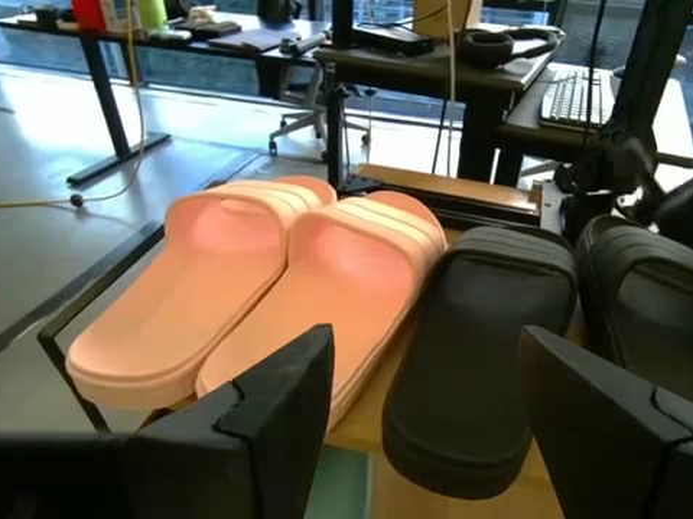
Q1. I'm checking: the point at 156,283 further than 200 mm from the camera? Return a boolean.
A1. True

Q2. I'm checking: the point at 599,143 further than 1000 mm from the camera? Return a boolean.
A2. False

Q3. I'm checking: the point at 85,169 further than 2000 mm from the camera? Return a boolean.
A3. True

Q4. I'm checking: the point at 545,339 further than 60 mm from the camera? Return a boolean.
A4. True

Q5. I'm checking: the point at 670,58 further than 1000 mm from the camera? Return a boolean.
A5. False

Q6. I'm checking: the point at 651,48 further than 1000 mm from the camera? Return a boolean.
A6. False

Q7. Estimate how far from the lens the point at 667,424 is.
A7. 59 mm

